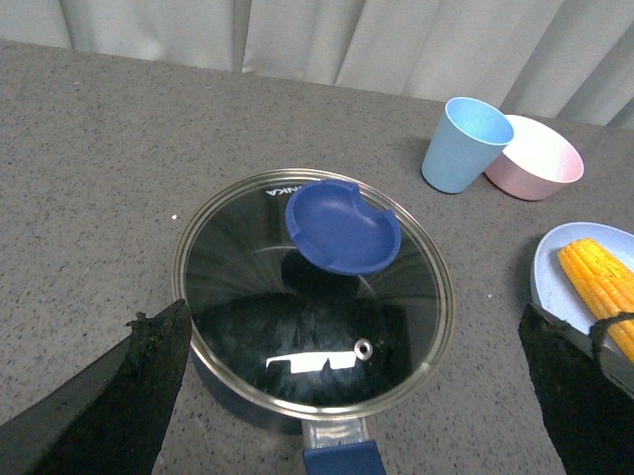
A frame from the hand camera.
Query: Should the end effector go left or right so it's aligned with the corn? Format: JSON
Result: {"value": "right"}
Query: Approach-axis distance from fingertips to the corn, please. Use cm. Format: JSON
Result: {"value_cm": 21}
